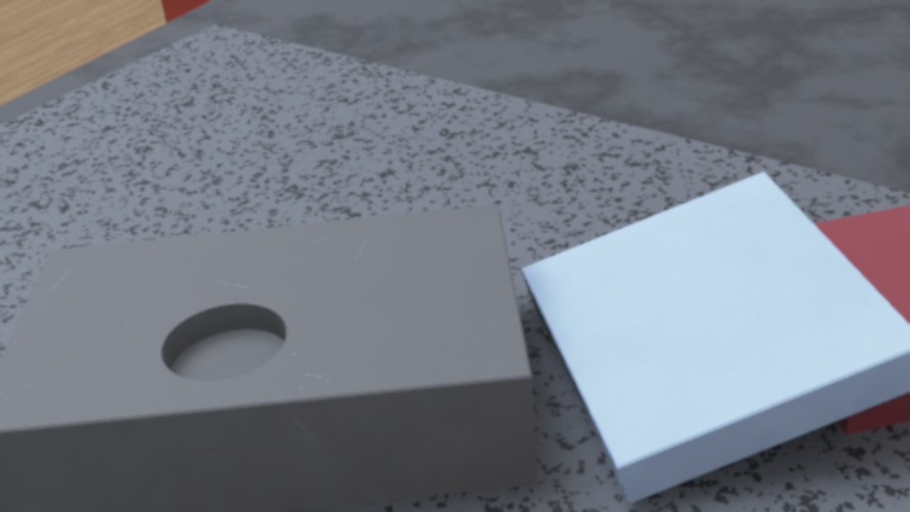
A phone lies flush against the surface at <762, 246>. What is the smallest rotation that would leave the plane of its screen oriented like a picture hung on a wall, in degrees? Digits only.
76
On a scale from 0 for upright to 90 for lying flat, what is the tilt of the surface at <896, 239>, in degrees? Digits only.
90
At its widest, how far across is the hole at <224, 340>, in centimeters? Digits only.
3.1
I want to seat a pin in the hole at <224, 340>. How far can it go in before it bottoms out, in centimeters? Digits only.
0.8
